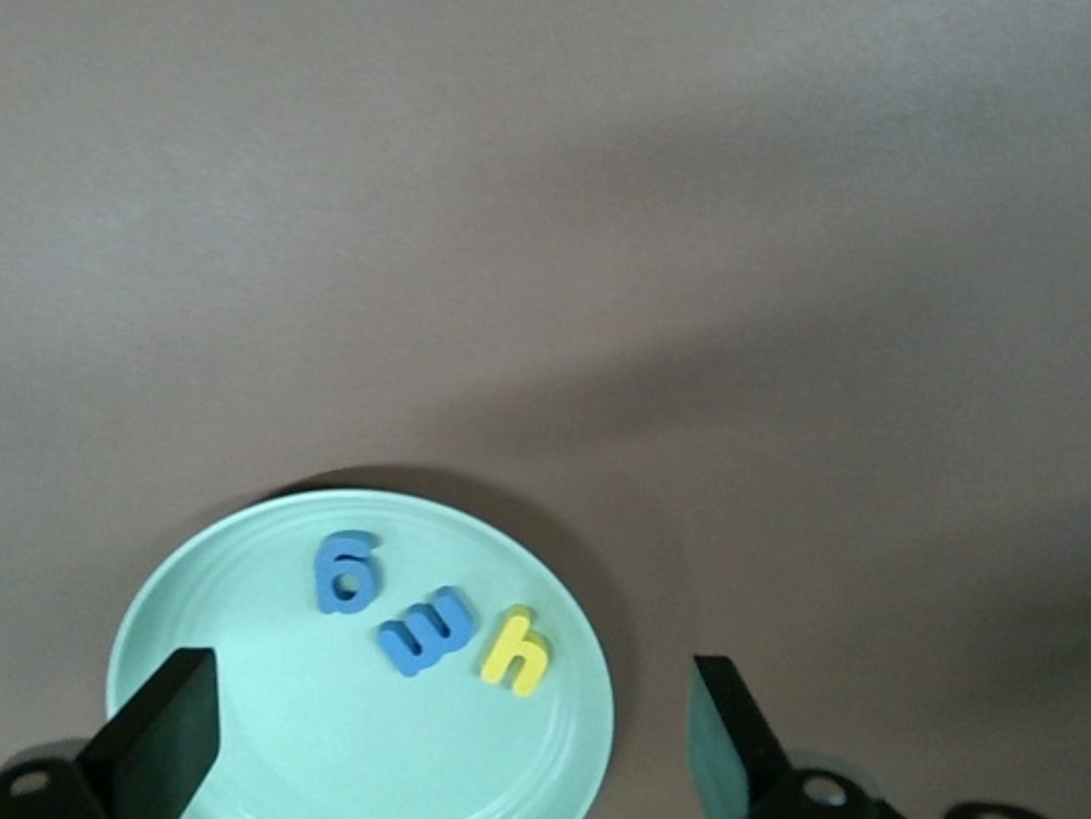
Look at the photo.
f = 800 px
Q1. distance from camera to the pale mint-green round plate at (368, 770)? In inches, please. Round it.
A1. around 14in

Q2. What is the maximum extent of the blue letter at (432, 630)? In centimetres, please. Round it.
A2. around 4cm

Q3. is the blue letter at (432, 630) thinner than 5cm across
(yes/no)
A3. yes

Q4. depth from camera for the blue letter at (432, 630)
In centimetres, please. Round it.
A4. around 32cm

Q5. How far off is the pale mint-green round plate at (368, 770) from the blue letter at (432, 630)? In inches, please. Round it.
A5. around 3in

